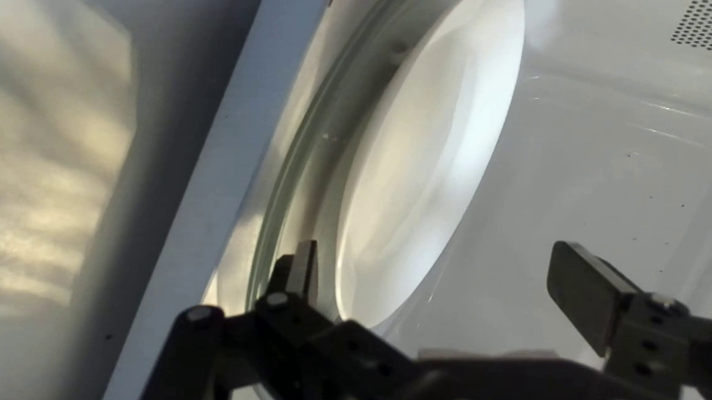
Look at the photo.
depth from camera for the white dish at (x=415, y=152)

9.2 inches

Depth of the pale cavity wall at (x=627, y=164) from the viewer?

13.1 inches

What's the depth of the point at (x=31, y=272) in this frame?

5.4 inches

